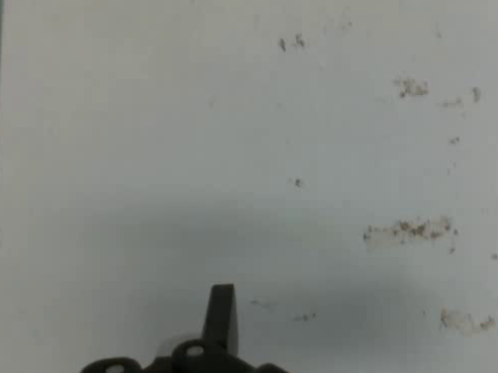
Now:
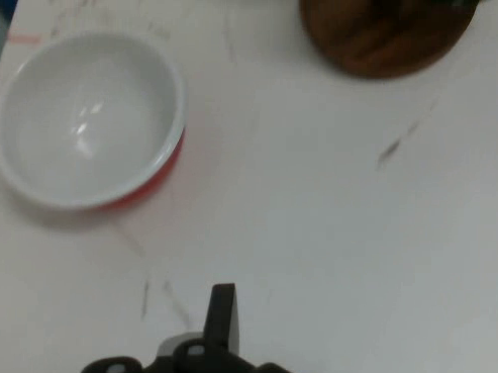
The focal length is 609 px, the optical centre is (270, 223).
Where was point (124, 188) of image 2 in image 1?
out of view
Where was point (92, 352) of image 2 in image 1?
out of view
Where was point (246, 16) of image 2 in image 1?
out of view
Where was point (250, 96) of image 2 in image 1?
out of view
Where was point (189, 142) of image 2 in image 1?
out of view
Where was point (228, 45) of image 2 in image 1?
out of view
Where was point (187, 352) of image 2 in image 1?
on the gripper
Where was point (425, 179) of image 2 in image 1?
out of view
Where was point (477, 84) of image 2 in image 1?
out of view
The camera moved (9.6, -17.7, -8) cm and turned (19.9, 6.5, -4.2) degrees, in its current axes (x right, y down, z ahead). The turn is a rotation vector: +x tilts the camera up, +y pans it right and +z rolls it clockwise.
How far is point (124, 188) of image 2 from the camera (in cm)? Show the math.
Match in image 1: out of view, so can't triangulate
Depth by eye ≈ 41.3 cm
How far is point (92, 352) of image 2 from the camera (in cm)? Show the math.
Match in image 1: out of view, so can't triangulate
Depth by eye ≈ 44.4 cm
